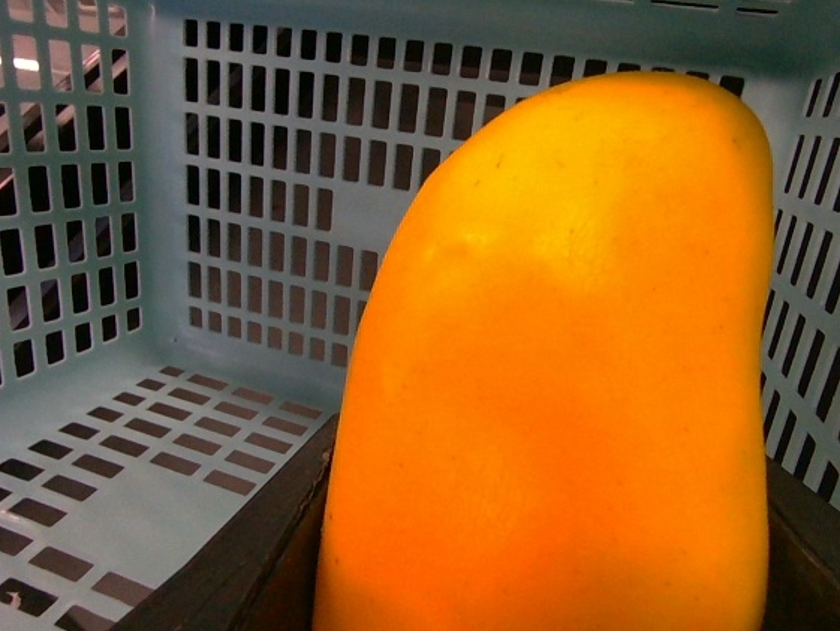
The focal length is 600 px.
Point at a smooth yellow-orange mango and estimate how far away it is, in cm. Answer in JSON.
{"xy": [547, 483], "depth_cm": 6.4}
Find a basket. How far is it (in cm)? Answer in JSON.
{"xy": [220, 107], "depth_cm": 31.2}
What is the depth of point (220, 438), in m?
0.302
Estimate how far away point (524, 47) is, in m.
0.259
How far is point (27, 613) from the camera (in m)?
0.209
